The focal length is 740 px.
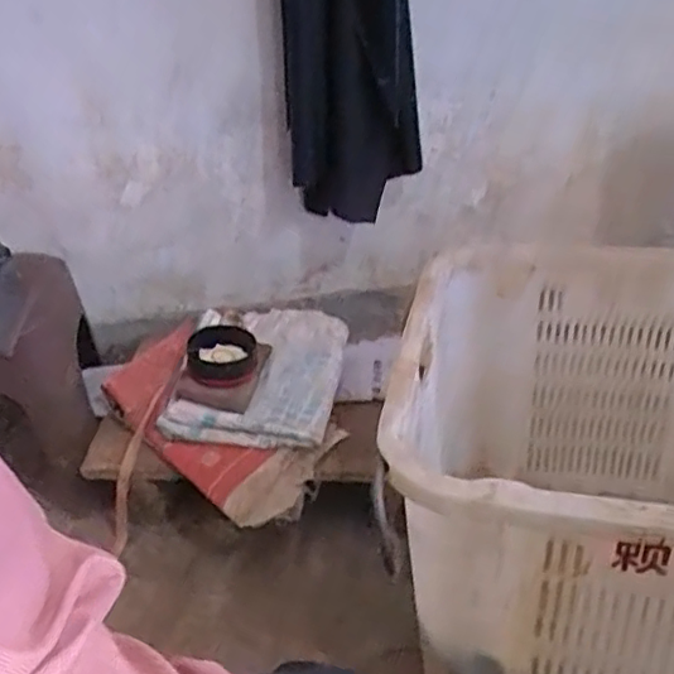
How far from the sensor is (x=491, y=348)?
104.9cm

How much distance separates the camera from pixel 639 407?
3.440ft

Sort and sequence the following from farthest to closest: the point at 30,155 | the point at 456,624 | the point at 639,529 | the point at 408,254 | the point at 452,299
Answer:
the point at 408,254 > the point at 30,155 > the point at 452,299 > the point at 456,624 > the point at 639,529

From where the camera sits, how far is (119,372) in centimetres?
107.4

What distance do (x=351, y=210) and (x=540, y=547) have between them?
30.69 inches

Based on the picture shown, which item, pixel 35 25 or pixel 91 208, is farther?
pixel 91 208

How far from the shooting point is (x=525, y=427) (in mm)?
1102

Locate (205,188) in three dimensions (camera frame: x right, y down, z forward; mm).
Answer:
(-213, -239, 1197)

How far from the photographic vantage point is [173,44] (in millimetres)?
1067

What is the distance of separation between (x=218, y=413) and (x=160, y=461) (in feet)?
0.35

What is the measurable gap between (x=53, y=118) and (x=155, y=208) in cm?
19.8

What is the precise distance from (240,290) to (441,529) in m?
0.76

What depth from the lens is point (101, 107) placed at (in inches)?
43.86

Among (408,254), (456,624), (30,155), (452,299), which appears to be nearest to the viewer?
(456,624)

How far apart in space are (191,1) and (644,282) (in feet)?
2.33

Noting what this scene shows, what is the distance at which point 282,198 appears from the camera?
1210 millimetres

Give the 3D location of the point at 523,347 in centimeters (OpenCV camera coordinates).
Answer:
(25.8, 1.5, 103.5)

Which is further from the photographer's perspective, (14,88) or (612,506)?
(14,88)

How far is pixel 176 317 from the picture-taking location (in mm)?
1296

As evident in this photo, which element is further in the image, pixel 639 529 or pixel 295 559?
pixel 295 559

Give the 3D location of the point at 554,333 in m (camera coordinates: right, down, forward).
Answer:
(0.293, -0.004, 1.008)

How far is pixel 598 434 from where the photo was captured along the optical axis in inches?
42.88

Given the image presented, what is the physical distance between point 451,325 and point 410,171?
314 millimetres
